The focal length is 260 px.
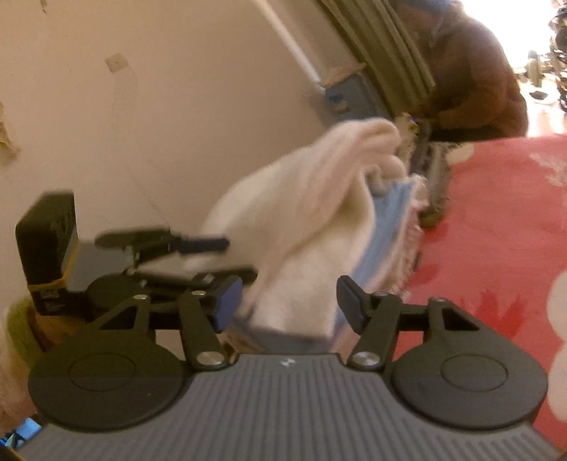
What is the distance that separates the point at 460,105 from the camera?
2.293 feet

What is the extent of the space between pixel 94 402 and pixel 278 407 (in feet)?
0.132

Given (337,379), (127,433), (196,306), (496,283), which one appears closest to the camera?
(127,433)

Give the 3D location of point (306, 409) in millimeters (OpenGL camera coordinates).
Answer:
(3, -32, -44)

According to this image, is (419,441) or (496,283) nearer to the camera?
(419,441)

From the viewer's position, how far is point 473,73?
0.607 metres

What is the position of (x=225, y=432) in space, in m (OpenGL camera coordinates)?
(-0.012, -0.034, -0.038)

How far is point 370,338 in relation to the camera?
68mm

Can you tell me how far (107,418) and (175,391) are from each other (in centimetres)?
1.7

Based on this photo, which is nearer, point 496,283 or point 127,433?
point 127,433

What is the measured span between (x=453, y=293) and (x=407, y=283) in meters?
0.094

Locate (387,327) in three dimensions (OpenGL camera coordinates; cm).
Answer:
(3.0, -2.6, -7.4)

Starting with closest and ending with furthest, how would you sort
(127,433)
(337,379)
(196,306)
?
(127,433) → (337,379) → (196,306)

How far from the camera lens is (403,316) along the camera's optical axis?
8.6 centimetres

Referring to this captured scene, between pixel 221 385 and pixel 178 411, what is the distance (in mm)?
12

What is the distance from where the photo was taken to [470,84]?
0.634 metres

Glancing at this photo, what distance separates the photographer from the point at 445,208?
49.2 centimetres

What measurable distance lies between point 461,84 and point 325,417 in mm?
1031

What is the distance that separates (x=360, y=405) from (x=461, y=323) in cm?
5.1

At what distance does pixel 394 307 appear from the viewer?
87mm

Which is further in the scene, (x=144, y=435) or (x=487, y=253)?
(x=487, y=253)

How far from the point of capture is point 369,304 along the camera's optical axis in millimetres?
96

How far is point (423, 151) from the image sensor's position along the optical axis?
18.35 inches
